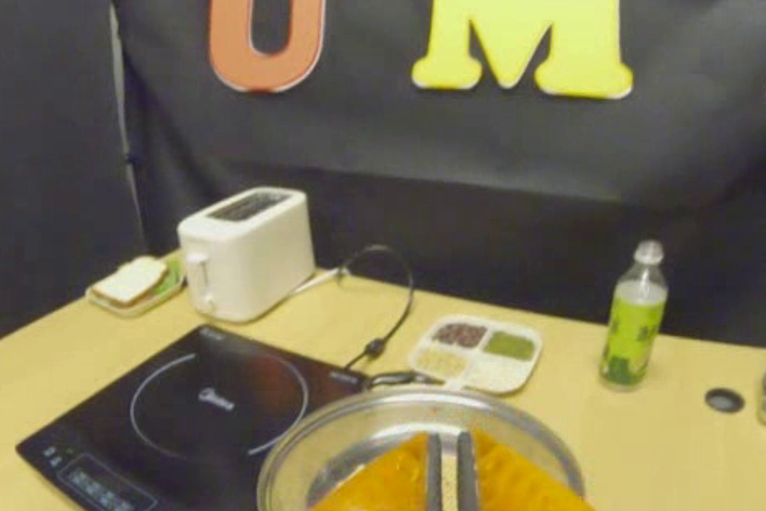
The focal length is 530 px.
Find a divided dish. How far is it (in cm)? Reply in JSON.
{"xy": [475, 353], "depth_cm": 68.6}
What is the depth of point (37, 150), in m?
0.806
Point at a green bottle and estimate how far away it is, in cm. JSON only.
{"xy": [635, 315], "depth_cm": 57.6}
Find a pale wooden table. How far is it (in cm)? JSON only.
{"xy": [700, 483], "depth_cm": 45.3}
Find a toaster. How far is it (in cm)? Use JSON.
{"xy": [244, 253], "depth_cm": 71.0}
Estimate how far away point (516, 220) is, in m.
0.858
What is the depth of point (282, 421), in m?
0.488
